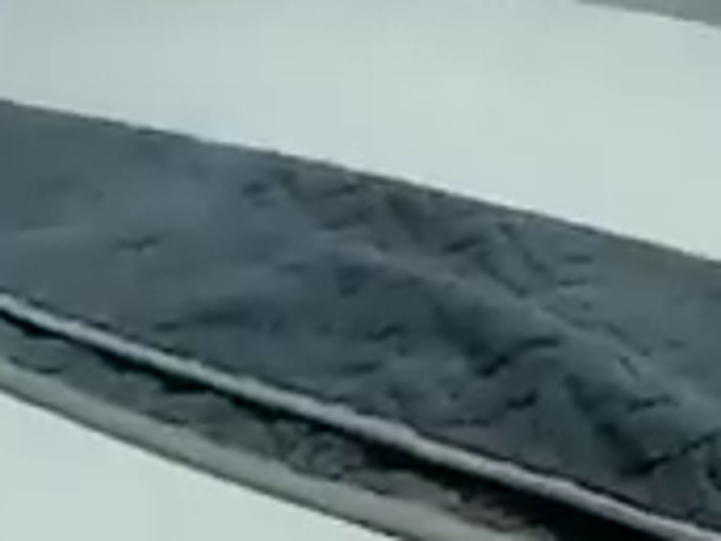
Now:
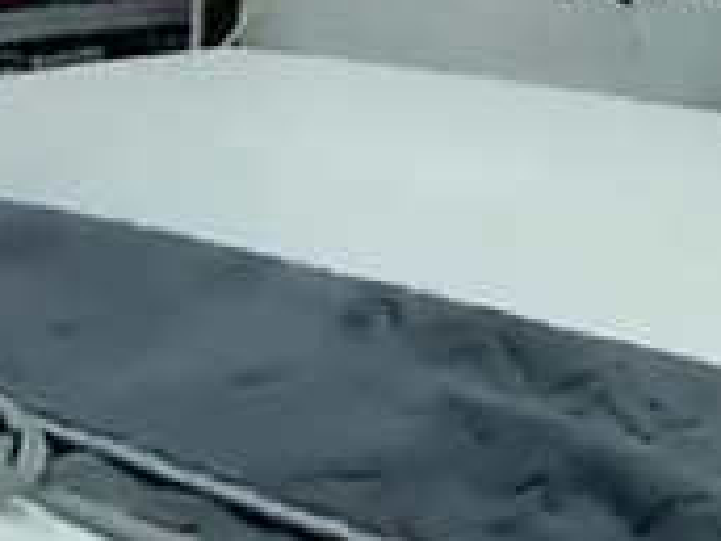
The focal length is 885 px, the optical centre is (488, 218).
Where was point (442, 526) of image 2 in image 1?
[292, 366]
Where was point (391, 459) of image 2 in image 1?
[254, 306]
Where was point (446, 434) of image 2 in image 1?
[314, 286]
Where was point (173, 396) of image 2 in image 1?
[66, 255]
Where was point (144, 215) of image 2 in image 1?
[81, 108]
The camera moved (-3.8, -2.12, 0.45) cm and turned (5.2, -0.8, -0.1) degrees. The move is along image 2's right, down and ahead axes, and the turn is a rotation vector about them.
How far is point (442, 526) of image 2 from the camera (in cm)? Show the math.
In image 1: (292, 366)
Lens distortion: too large to triangulate
Estimated depth ≈ 23.0 cm
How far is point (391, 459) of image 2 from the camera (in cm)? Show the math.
In image 1: (254, 306)
Lens distortion: too large to triangulate
Estimated depth ≈ 26.0 cm
